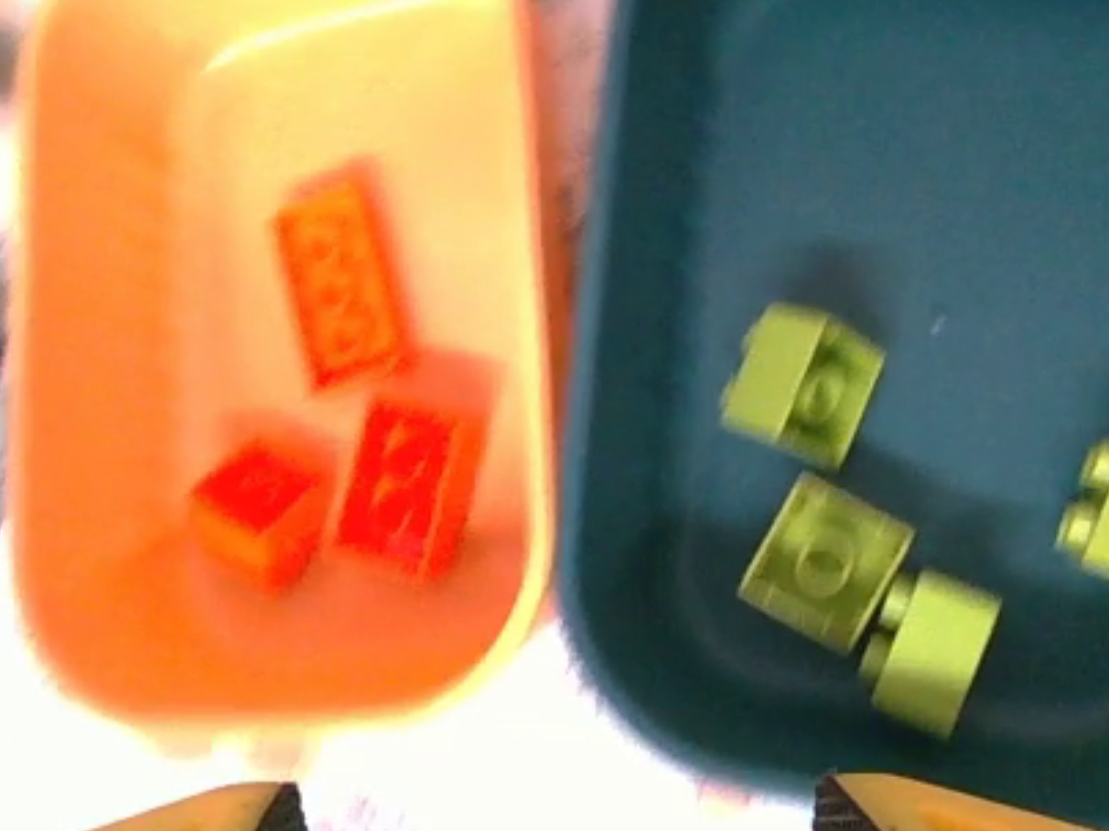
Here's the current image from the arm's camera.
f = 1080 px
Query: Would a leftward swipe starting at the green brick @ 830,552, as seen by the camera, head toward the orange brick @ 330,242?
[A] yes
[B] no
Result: A
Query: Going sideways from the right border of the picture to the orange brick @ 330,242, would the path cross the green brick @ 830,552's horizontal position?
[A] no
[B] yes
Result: B
